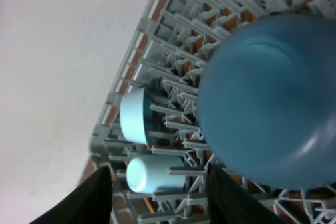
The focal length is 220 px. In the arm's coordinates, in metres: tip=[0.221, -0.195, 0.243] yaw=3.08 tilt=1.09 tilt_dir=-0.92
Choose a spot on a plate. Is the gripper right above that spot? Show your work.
Plate: at (283, 98)
Where the gripper would land: (309, 177)
Error right in the image ~ 0.003 m
Error up in the image ~ 0.072 m
Image right, in the arm's axes = (cos(yaw), sin(yaw)) = (cos(3.08), sin(3.08)) = (-0.998, 0.062)
Image up, in the arm's axes = (-sin(yaw), cos(yaw)) = (-0.062, -0.998)
Move = error right * image right + error up * image up = 0.003 * (-0.998, 0.062) + 0.072 * (-0.062, -0.998) = (-0.007, -0.072) m
New position = tip + move = (0.221, -0.195) + (-0.007, -0.072) = (0.214, -0.267) m
Length of the move = sqrt((-0.007)**2 + (-0.072)**2) = 0.072 m
Lined up (within 0.02 m)? 0.072 >= 0.02, so no
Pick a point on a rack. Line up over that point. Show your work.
Rack: at (170, 44)
Where the gripper would land: (309, 177)
Error right in the image ~ -0.227 m
Error up in the image ~ 0.274 m
Image right, in the arm's axes = (cos(yaw), sin(yaw)) = (cos(3.08), sin(3.08)) = (-0.998, 0.062)
Image up, in the arm's axes = (-sin(yaw), cos(yaw)) = (-0.062, -0.998)
Move = error right * image right + error up * image up = -0.227 * (-0.998, 0.062) + 0.274 * (-0.062, -0.998) = (0.210, -0.288) m
New position = tip + move = (0.221, -0.195) + (0.210, -0.288) = (0.431, -0.483) m
Length of the move = sqrt(0.210**2 + (-0.288)**2) = 0.356 m
Lined up already (within 0.02 m)? 0.356 >= 0.02, so no
